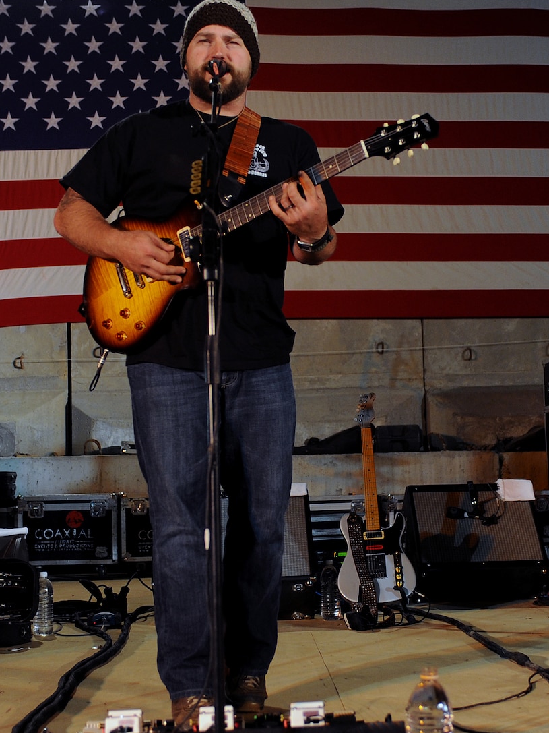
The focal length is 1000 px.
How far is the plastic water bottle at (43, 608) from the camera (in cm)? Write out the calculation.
Endpoints: (42, 572), (42, 636)
True size: about 32.3 cm
Apparent size = 636 - 572 = 64 px
Distance from the camera = focal length * true size / apparent size = 1000 * 32.3 / 64 = 504.7 cm
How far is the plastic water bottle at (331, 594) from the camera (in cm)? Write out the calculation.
Endpoints: (329, 561), (332, 620)
True size: about 32.4 cm
Apparent size = sqrt((332 - 329)^2 + (620 - 561)^2) = 59 px
Distance from the camera = focal length * true size / apparent size = 1000 * 32.4 / 59 = 549.2 cm
